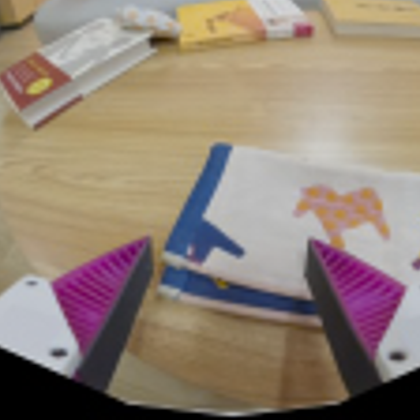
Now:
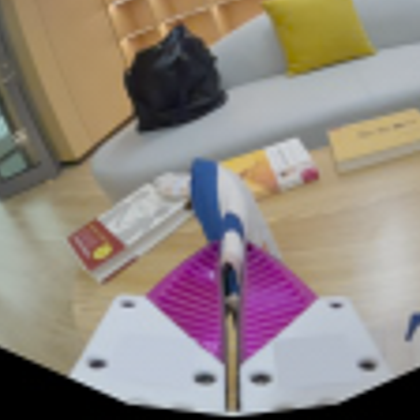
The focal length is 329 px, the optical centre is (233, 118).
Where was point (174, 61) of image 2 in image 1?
out of view
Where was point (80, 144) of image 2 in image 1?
[24, 7]
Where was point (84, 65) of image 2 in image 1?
out of view
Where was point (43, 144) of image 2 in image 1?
out of view
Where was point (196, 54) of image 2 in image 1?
out of view
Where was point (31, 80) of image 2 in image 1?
out of view
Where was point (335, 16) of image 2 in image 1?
out of view
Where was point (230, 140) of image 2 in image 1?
out of view
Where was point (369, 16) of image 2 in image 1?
out of view
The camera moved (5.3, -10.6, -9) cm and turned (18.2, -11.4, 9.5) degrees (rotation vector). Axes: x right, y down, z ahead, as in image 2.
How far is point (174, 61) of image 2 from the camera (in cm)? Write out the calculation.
Same point in image 1: out of view, so can't triangulate
Depth by eye ~ 118.1 cm
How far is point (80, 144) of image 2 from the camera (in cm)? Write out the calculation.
Same point in image 1: (24, 7)
Lens distortion: too large to triangulate
Depth by eye ~ 250.8 cm
